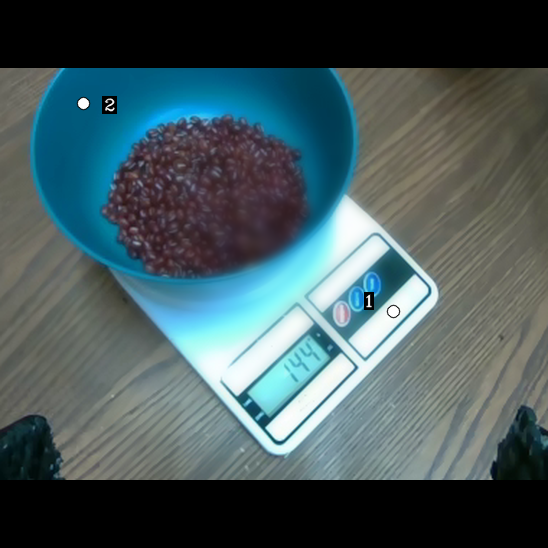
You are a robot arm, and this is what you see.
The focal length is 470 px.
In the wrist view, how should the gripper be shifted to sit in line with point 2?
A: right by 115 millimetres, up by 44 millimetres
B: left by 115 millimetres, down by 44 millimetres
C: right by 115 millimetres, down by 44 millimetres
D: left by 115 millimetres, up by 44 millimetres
D
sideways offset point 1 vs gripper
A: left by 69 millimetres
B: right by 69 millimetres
B
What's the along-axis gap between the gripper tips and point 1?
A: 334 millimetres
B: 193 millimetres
B
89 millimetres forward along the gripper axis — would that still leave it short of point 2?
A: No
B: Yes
B
